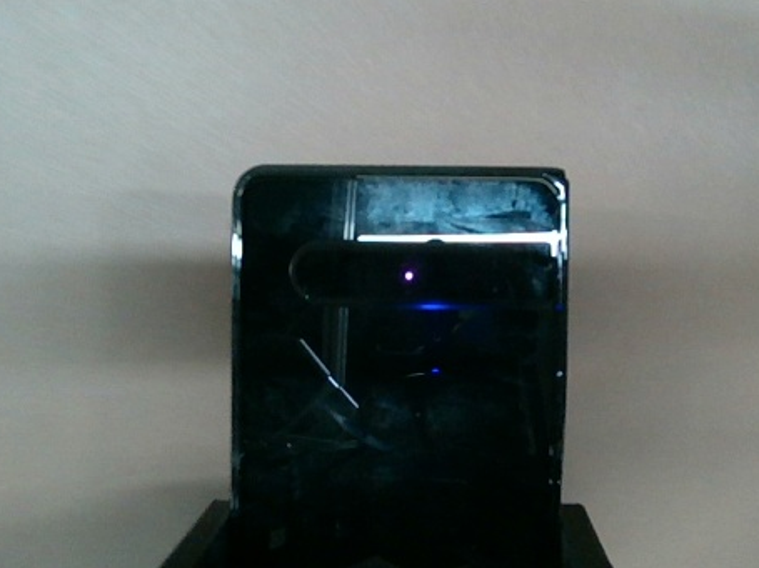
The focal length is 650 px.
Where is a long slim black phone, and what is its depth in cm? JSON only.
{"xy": [401, 297], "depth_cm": 12.9}
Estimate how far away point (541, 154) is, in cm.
19.4
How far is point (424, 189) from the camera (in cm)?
12.8
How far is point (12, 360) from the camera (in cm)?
16.0
